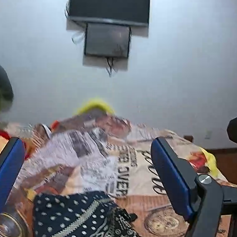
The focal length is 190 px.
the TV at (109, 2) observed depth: 1.48 metres
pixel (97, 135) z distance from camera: 0.95 metres
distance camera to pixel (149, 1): 1.50 metres
